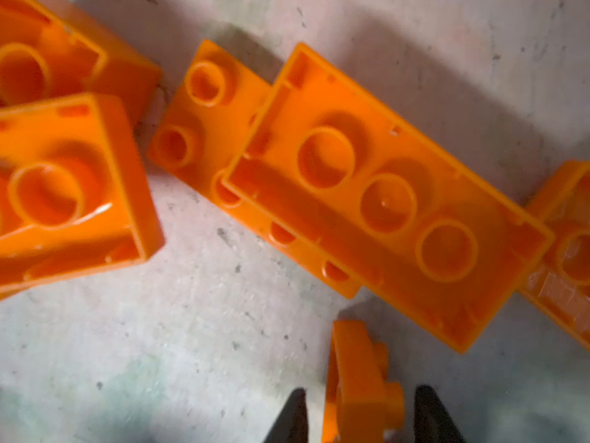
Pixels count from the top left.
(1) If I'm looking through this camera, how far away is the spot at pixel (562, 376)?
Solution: About 9.0 centimetres.
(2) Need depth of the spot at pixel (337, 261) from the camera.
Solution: About 7.4 centimetres.
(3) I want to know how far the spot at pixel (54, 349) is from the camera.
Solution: About 12.8 centimetres.
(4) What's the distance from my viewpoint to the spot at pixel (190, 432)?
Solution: About 12.3 centimetres.
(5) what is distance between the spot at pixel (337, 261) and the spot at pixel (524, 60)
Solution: About 6.7 centimetres.
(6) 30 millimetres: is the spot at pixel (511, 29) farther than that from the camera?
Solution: Yes.
